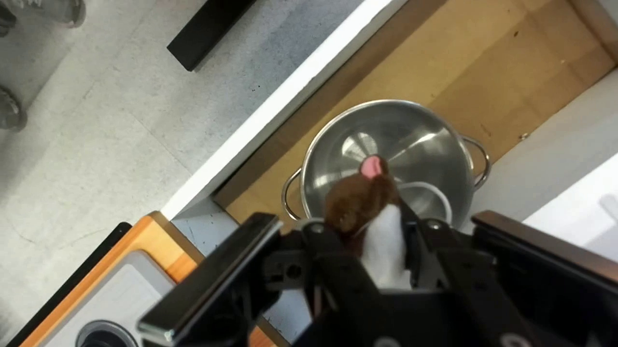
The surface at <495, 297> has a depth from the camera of 0.083 m.
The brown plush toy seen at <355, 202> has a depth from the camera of 0.147 m.
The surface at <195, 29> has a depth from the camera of 0.784 m.
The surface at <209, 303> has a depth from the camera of 0.088 m.
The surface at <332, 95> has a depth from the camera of 0.296 m.
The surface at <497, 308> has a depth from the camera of 0.078 m.
